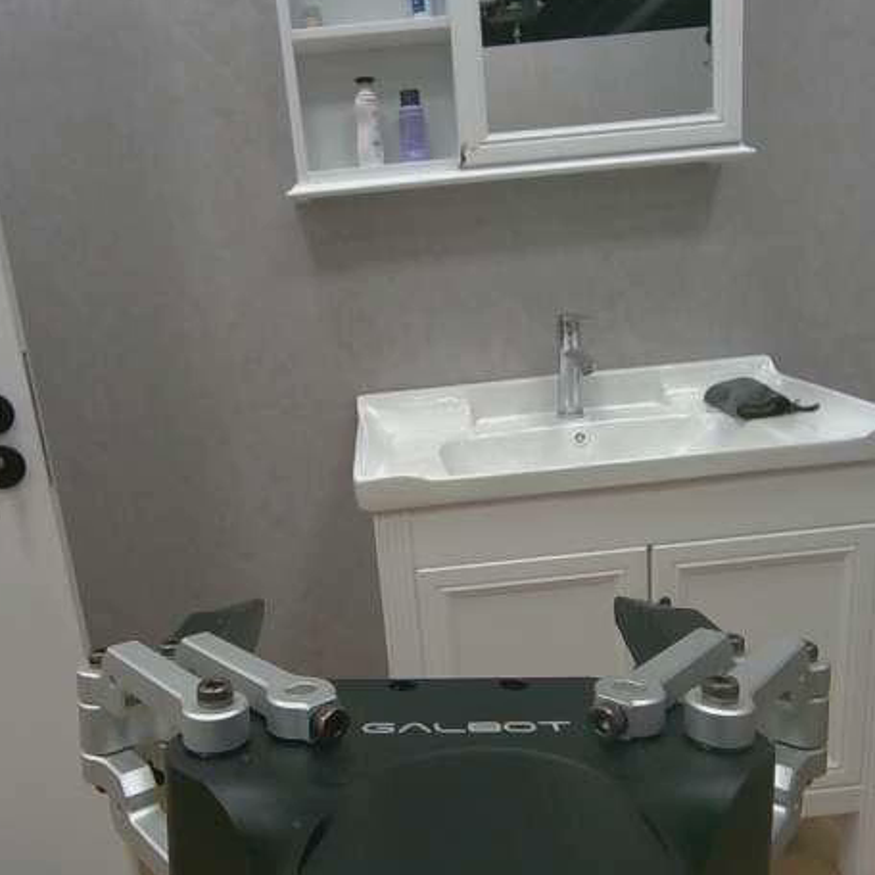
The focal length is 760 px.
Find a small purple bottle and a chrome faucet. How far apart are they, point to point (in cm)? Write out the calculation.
Small purple bottle: pixel (413, 131), depth ≈ 123.1 cm
Chrome faucet: pixel (576, 363), depth ≈ 130.8 cm
Difference in the image plane ≈ 46.9 cm
Depth difference = 130.8 - 123.1 = 7.7 cm
Straight-line distance = sqrt(difference in the image plane^2 + depth difference^2) = sqrt(46.9^2 + 7.7^2) = 47.5 cm
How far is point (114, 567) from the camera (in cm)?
145.8
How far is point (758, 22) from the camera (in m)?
1.262
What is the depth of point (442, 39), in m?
1.216
